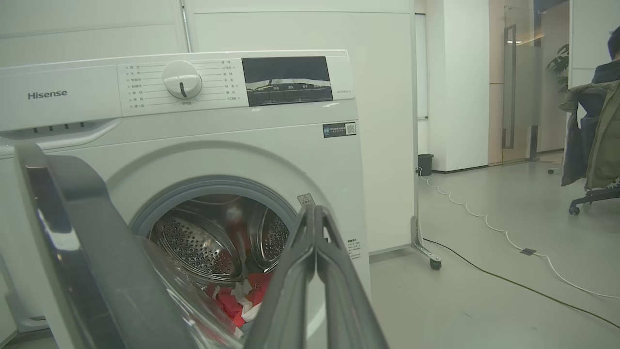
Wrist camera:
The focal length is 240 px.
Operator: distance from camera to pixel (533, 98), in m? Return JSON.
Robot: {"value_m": 2.880}
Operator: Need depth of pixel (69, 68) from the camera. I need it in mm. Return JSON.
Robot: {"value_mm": 306}
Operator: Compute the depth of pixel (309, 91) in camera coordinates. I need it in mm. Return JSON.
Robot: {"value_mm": 400}
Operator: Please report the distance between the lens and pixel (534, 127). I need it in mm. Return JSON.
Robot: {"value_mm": 2981}
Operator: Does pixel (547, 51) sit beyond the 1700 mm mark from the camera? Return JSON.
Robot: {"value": true}
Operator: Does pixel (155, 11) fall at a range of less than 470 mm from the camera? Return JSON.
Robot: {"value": false}
